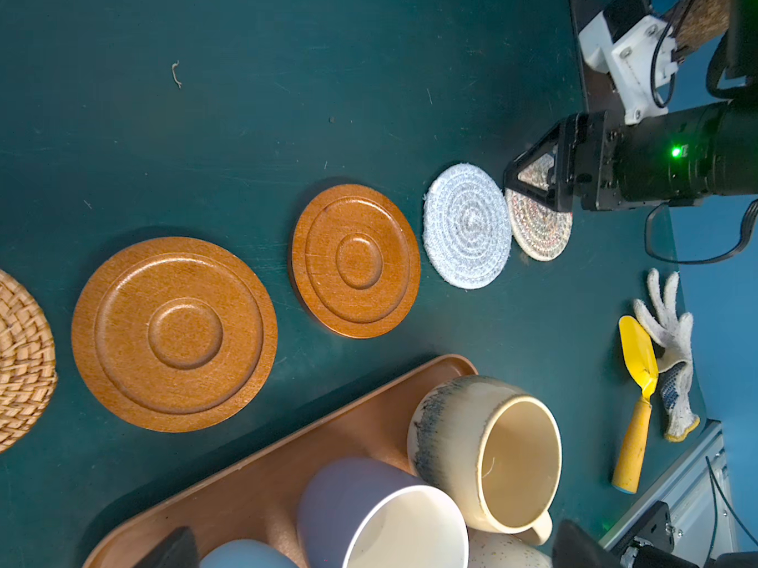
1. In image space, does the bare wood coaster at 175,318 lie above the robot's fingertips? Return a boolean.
true
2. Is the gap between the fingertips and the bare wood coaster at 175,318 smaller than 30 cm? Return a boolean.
true
